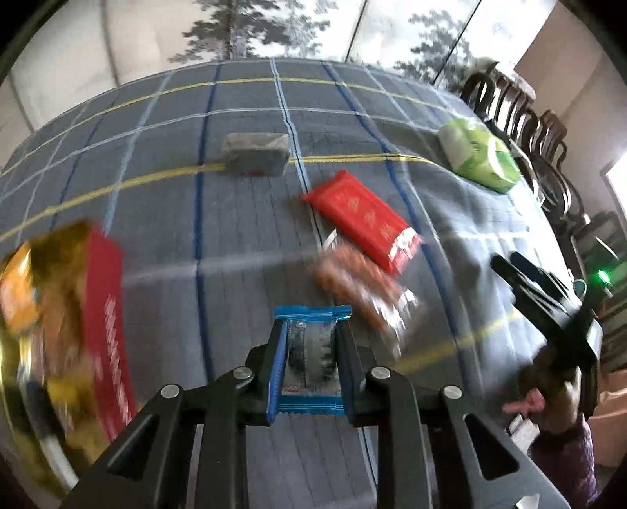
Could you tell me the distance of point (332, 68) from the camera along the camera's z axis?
366 millimetres

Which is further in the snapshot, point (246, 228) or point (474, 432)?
point (246, 228)

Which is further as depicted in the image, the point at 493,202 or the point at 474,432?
the point at 493,202

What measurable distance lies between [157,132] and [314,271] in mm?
267

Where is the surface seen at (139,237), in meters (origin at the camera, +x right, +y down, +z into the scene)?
(-0.154, -0.025, 0.174)

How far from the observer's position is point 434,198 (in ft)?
0.836

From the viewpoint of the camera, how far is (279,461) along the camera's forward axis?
0.130 meters

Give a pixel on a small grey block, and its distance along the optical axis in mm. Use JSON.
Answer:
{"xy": [255, 154], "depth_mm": 195}

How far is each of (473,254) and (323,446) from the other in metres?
0.248

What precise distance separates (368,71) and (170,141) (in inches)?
17.58

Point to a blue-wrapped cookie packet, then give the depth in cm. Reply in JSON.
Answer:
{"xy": [310, 364], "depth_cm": 10.0}

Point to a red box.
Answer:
(105,325)

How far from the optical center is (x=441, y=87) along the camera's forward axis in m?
0.880

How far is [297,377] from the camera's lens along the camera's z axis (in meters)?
0.098

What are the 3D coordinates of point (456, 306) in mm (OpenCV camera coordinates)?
(141, 40, 204)

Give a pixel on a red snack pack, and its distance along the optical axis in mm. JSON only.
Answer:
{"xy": [362, 219], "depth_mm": 205}

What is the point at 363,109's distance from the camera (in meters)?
0.308

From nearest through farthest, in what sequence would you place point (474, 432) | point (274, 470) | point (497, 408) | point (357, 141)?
point (474, 432) < point (274, 470) < point (497, 408) < point (357, 141)

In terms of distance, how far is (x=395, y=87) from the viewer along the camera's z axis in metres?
0.385

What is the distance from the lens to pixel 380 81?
0.381 metres

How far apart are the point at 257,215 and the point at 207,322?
0.099 meters
